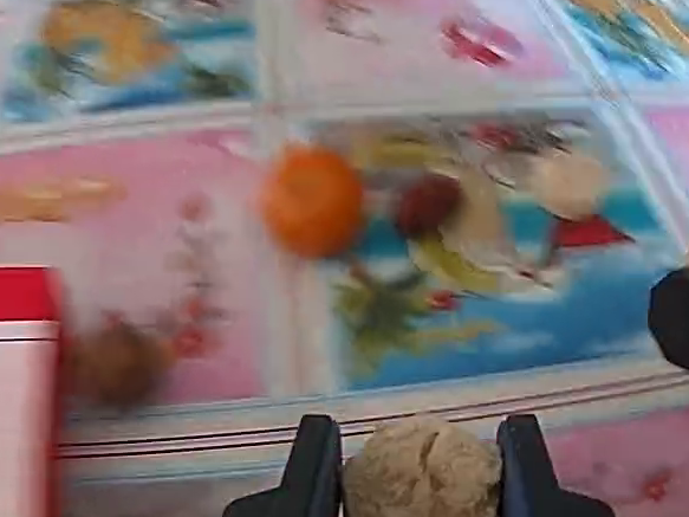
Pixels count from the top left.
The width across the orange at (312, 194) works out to 3.1 cm.
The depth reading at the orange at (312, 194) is 21.1 cm.
